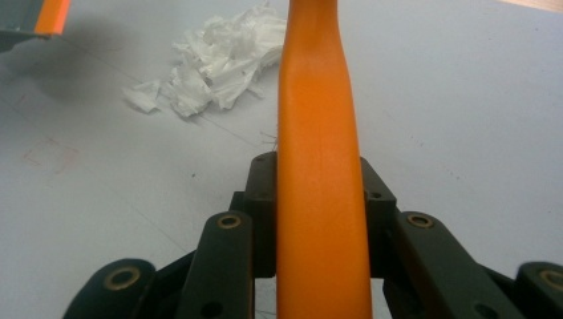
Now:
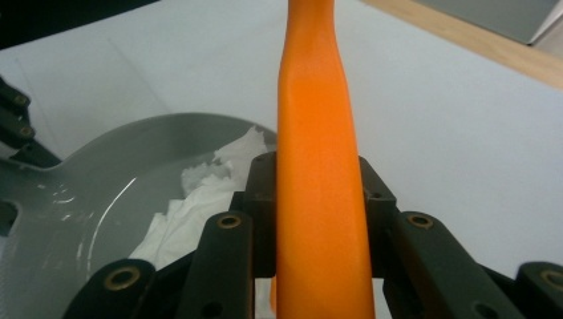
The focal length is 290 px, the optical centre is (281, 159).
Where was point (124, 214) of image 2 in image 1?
[31, 94]
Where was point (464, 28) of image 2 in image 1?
out of view
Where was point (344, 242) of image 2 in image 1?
moved
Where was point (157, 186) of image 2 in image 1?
[54, 75]
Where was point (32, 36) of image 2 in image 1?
out of view
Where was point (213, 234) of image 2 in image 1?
on the gripper
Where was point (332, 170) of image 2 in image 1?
moved
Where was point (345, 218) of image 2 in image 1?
moved
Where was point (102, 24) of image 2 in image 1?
out of view
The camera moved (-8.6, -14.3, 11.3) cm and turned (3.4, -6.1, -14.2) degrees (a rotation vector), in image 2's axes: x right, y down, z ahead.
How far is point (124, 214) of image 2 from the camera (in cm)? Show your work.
Match in image 1: (31, 94)
Lens distortion: small
Without the rotation = (31, 94) rotated by (-3.4, 6.1, 14.2) degrees = (102, 66)
Shift in y = 66 - 214 = -148 px
Pixels from centre = 66 - 159 = -93 px
Depth = (focal length * move down - pixels from centre * move ahead) / shift = (290 * (-14.3) - (-93) * 11.3) / (-148) = (-4147 - (-1050.9)) / (-148) = -3096.1 / (-148) = 20.9 cm
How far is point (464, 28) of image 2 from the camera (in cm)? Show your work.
Match in image 1: out of view, so can't triangulate
Depth ~ 38.1 cm
